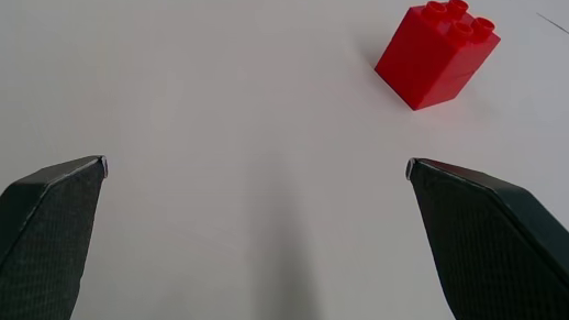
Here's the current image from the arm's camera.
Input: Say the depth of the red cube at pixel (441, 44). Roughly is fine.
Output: approx. 0.19 meters
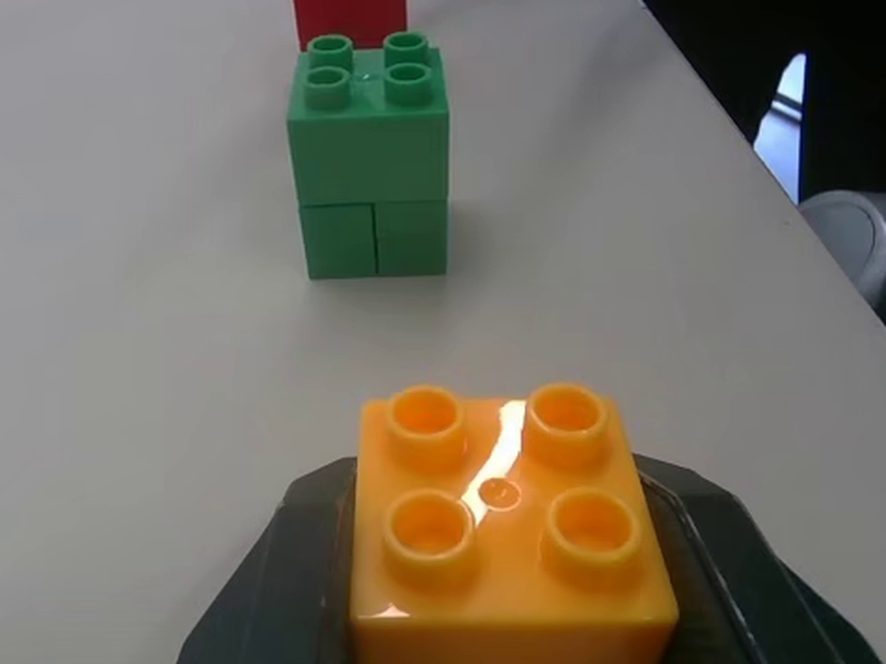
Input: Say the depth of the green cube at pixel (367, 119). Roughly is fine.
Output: approx. 0.14 meters
